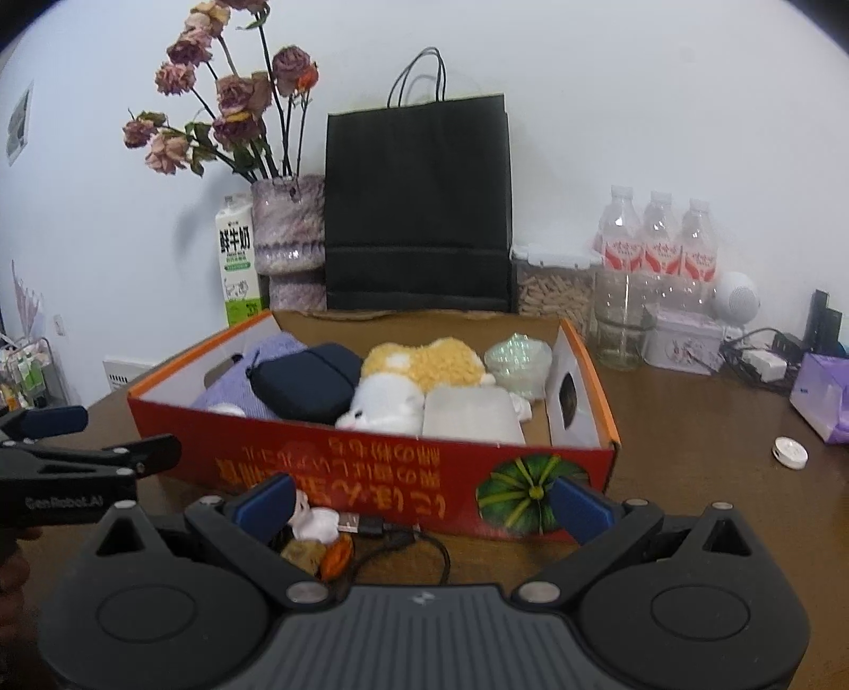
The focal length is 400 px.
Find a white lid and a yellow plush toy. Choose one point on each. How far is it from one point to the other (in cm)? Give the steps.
White lid: at (535, 255), depth ≈ 45.0 cm
Yellow plush toy: at (443, 362), depth ≈ 31.9 cm
Difference in the image plane ≈ 18.3 cm
Depth difference = 45.0 - 31.9 = 13.1 cm
Straight-line distance = √(difference in the image plane² + depth difference²) = √(18.3² + 13.1²) = 22.5 cm
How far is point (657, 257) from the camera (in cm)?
46.1
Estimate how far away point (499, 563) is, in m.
0.201
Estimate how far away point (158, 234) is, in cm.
74.1
